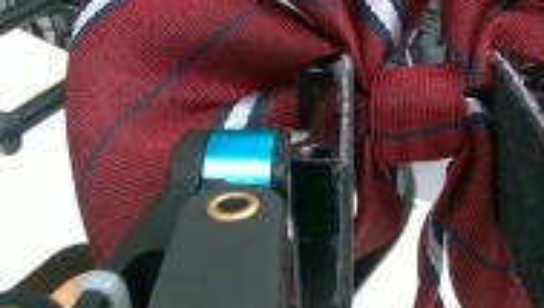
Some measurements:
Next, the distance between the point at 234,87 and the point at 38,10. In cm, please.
Approximately 11.5 cm.
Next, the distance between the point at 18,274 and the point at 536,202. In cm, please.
Approximately 33.5 cm.
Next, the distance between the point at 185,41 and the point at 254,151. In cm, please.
Approximately 3.5 cm.
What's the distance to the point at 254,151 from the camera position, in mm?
Approximately 80 mm.
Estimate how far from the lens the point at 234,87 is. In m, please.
Approximately 0.110 m.
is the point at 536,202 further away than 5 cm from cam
Yes.
